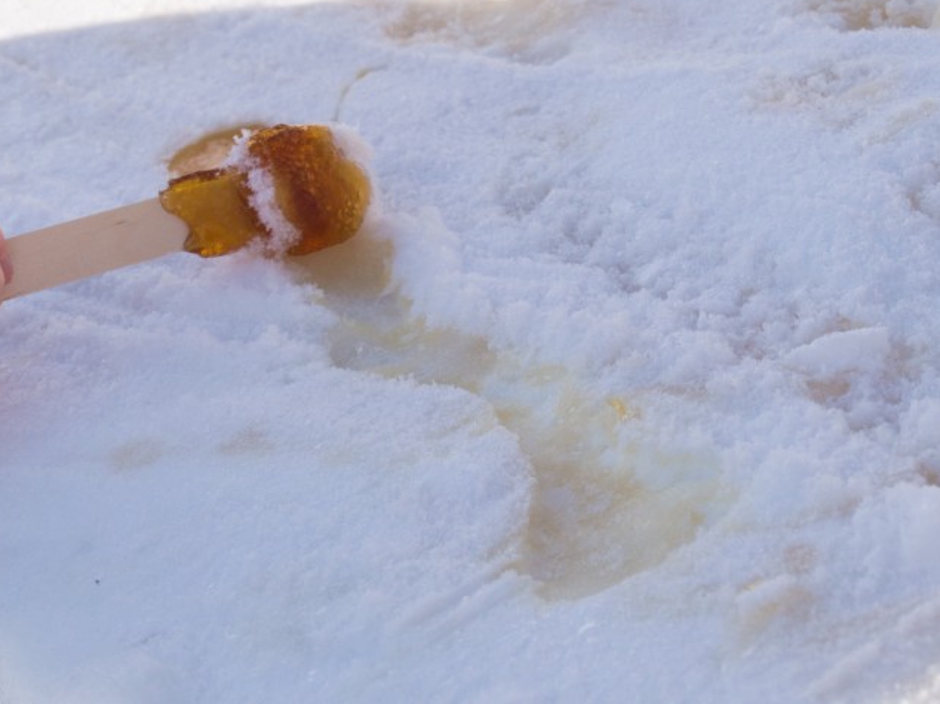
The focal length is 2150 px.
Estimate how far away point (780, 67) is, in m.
0.75
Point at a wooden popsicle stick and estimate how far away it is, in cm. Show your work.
Position in the image: (92, 246)
Endpoints: (14, 269), (183, 221)
Size in pixels = sqrt((183 - 14)^2 + (269 - 221)^2) = 176 px
Actual size: about 5.7 cm
Depth = focal length * actual size / size in pixels = 2150 * 5.7 / 176 = 69.6 cm
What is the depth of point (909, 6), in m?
0.77
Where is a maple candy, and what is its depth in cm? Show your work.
Position in the image: (273, 194)
Endpoints: (168, 211), (366, 178)
Size in pixels = sqrt((366 - 168)^2 + (211 - 178)^2) = 201 px
Actual size: about 6.6 cm
Depth = focal length * actual size / size in pixels = 2150 * 6.6 / 201 = 70.6 cm
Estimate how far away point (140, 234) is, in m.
0.70
